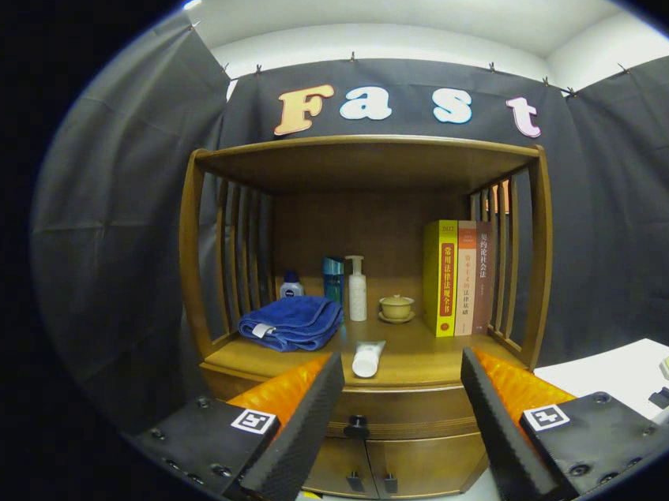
Find a white tube. Give the pixel, then the depth in inches. Write NOT_FOUND for anything that's not in the picture.

[366, 357], 14.9 inches

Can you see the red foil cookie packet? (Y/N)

N

Find a folded blue towel. Give the pixel, then the depth in inches. Write NOT_FOUND for anything that's not in the picture.

[292, 322], 19.4 inches

Is a saucer in the frame? (Y/N)

Y

